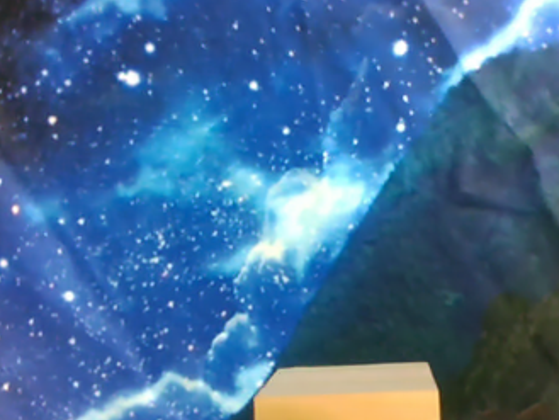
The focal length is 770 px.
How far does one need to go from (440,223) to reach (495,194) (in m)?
0.034

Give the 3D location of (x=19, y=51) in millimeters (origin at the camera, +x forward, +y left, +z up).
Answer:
(425, 136, 83)

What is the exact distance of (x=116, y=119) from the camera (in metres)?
0.424

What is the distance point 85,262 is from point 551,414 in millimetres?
273

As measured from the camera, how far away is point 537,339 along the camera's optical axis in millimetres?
421

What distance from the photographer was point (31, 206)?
42.7 centimetres

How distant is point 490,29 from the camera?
41.4 centimetres

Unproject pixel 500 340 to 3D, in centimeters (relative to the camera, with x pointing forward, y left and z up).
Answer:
(42.1, -12.4, -7.4)

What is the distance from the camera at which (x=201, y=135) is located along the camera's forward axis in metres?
0.423

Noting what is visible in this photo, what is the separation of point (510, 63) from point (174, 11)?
0.183 meters

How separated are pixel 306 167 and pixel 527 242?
13.0cm

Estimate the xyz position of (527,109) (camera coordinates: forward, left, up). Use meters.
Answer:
(0.415, -0.137, 0.056)

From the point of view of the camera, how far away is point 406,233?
42.1cm

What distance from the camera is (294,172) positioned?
42.2 centimetres

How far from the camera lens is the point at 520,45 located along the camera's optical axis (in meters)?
0.414

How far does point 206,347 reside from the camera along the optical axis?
42.8cm

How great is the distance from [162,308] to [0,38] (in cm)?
16.5

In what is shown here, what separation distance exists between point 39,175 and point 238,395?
160 millimetres
